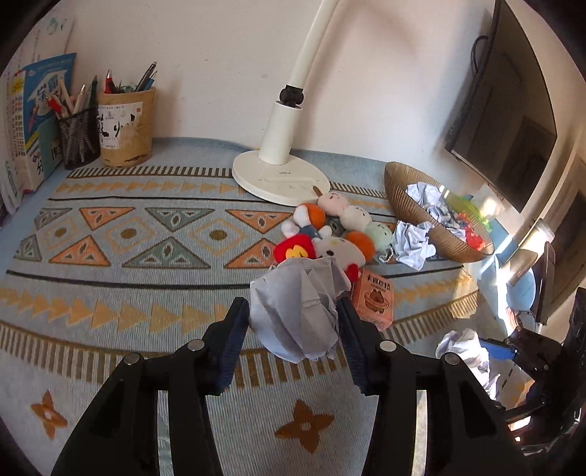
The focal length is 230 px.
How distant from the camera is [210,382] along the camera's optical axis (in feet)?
0.206

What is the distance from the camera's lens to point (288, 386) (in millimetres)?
141

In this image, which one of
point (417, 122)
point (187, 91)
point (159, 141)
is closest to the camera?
point (187, 91)

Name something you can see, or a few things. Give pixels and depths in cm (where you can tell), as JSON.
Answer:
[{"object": "dark monitor", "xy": [502, 120]}, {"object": "crumpled paper ball", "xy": [298, 307], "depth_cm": 9.9}]

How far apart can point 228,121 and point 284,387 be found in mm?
401

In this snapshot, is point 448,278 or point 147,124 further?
point 448,278

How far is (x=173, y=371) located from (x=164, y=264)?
0.148m

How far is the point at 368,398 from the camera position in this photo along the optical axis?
0.474 ft

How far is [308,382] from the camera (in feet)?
0.482

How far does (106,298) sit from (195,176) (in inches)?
8.46

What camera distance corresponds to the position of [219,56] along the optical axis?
0.259 m

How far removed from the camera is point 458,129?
341mm

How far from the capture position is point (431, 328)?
0.216m

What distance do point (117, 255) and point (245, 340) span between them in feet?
0.480

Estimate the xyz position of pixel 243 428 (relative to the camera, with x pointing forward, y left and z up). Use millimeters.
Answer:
(110, 31, -122)

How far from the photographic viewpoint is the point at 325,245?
21.1cm

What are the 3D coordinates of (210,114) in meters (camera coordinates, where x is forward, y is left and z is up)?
(0.332, 0.141, 0.230)

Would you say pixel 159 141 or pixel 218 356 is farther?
pixel 159 141
